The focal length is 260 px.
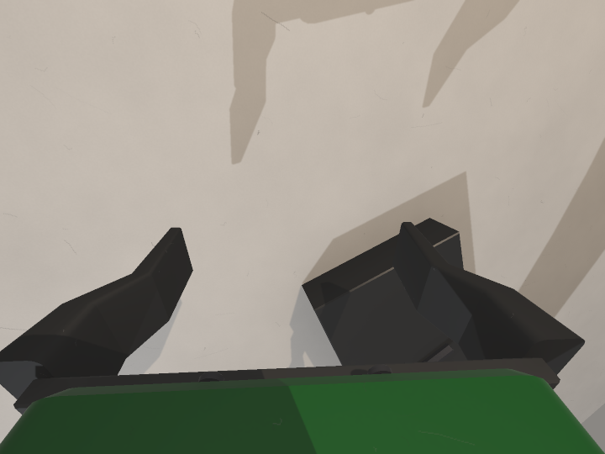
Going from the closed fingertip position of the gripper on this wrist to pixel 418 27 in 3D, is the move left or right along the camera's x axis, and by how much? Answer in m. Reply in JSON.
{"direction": "right", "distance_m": 0.066}

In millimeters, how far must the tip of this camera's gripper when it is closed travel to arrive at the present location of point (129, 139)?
92

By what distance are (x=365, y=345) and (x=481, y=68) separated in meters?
0.190

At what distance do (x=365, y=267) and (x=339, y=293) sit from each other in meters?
0.026

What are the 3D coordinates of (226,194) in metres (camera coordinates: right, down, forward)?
(-0.042, -0.018, 0.145)

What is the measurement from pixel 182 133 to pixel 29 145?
0.062 m

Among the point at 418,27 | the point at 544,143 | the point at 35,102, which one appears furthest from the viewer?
the point at 544,143

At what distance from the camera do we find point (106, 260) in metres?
0.140

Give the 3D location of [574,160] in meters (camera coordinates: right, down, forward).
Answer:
(0.218, -0.054, 0.212)

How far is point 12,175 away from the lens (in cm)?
11.7

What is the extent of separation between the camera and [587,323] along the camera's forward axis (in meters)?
0.321

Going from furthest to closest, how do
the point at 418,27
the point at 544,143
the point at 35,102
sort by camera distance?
the point at 544,143 > the point at 418,27 > the point at 35,102

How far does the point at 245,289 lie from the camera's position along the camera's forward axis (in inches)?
6.72

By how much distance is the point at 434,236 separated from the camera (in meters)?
0.172

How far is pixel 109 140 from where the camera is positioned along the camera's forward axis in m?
0.122

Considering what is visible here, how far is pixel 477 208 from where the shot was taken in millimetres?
202

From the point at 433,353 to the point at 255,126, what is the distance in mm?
208

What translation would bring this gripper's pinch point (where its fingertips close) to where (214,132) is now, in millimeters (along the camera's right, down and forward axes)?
(-40, -57, 19)

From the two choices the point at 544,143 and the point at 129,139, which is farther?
the point at 544,143

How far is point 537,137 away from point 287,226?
194 millimetres

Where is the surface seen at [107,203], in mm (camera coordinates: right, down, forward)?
(-97, -11, 131)

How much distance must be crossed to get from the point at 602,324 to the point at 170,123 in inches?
20.41

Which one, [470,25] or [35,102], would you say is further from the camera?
[470,25]

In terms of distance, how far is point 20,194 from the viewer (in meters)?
0.120

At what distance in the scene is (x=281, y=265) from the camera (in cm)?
17.2
